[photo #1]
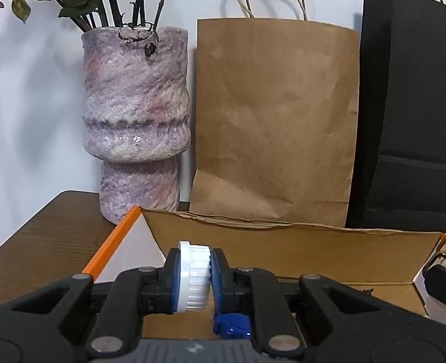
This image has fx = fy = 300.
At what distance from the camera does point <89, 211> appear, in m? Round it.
~0.40m
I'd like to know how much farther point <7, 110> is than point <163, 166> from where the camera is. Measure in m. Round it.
~0.08m
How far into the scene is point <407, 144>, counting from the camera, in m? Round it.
~0.30m
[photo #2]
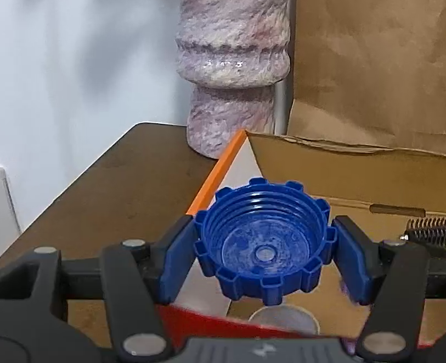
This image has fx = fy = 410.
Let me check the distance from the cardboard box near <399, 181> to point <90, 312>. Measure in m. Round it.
~0.30m
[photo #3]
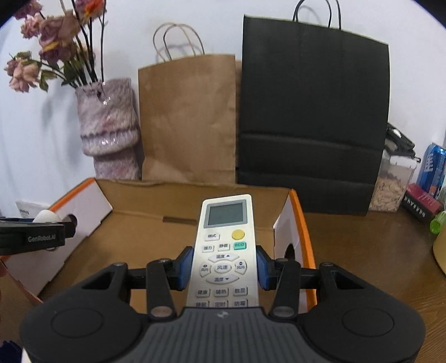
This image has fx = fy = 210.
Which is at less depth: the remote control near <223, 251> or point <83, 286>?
Point <83, 286>
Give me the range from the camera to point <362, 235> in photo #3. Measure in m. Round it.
~0.28m
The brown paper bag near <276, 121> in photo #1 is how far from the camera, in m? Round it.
~0.35m
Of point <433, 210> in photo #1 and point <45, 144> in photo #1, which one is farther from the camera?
Point <45, 144> in photo #1
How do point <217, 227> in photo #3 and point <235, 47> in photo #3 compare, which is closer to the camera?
Point <217, 227> in photo #3
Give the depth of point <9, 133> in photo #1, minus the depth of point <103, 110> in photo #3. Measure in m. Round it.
0.14m
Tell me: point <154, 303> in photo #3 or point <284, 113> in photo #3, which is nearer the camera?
Point <154, 303> in photo #3
